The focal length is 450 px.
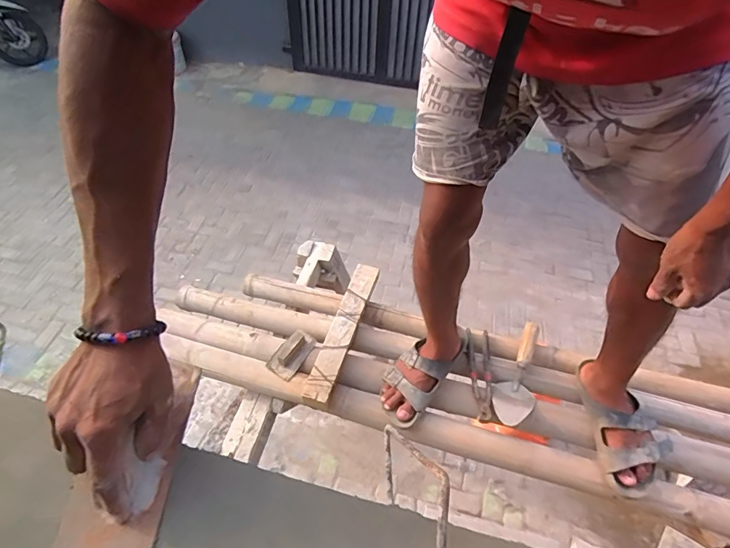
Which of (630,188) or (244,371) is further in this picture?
(244,371)

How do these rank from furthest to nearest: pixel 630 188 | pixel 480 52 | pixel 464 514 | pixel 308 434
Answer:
pixel 308 434, pixel 464 514, pixel 630 188, pixel 480 52

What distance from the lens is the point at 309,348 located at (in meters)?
1.012

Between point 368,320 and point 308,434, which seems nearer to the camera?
point 368,320

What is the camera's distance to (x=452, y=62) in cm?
53.6

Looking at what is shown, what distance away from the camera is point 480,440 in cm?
92.6

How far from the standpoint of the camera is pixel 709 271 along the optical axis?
0.518m

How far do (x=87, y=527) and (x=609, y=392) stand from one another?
2.777ft

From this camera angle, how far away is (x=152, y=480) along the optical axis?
37.6 cm

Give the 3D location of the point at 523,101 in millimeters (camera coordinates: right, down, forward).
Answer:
(200, -217, 570)

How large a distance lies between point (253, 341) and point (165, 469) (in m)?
0.654

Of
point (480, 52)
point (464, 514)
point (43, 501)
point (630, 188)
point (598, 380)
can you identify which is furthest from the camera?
point (464, 514)

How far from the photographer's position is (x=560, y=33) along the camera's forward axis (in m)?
0.488

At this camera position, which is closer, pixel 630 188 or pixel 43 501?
pixel 43 501

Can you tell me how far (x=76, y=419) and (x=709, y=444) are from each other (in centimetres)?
107.6

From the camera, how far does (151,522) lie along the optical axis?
35.6cm

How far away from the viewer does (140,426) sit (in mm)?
354

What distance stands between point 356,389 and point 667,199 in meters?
0.658

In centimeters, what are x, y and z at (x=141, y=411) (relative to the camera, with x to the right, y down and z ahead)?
(-17.2, 10.6, 34.6)

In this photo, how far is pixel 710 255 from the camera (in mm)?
512

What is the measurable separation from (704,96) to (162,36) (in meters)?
0.534

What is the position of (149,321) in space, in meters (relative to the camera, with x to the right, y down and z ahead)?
(-0.173, 0.038, 0.360)

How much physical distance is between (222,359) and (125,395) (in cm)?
69.3
